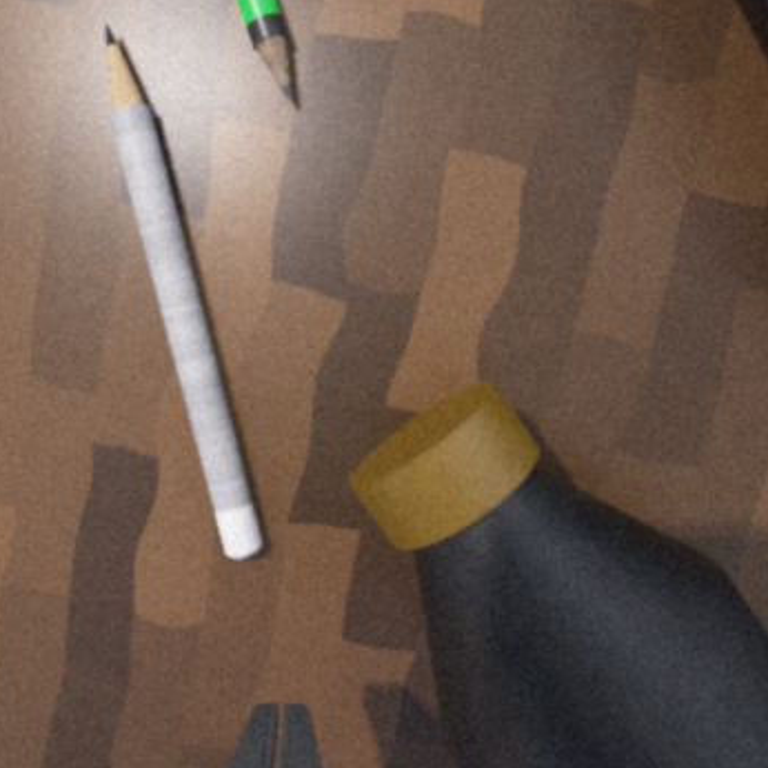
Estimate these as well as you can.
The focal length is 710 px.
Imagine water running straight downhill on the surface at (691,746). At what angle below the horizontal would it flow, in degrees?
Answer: 17°
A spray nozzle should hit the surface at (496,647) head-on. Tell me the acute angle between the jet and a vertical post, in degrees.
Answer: 35°
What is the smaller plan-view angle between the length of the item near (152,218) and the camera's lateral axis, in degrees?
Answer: 77°
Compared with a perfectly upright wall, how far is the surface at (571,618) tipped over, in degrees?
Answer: 62°
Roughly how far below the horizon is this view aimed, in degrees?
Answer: 82°
